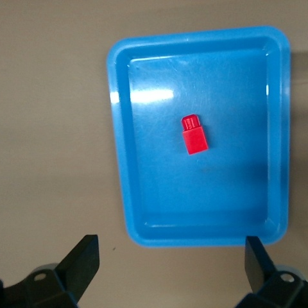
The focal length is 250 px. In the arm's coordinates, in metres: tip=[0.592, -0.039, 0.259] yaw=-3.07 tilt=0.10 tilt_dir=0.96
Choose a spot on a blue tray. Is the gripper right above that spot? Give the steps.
Blue tray: at (172, 212)
Going straight down, the gripper lands at: (190, 169)
Gap right in the picture ≈ -0.033 m
Gap up in the picture ≈ -0.076 m
Picture right, in the arm's axes = (cos(yaw), sin(yaw)) = (cos(-3.07), sin(-3.07)) = (-0.997, -0.072)
Picture up, in the arm's axes = (-sin(yaw), cos(yaw)) = (0.072, -0.997)
Move = gap right × picture right + gap up × picture up = -0.033 × (-0.997, -0.072) + (-0.076) × (0.072, -0.997) = (0.027, 0.078) m
New position = tip + move = (0.592, -0.039) + (0.027, 0.078) = (0.619, 0.039) m
Length of the move = √(0.027² + 0.078²) = 0.083 m
Lined up (within 0.02 m)? 0.083 ≥ 0.02, so no
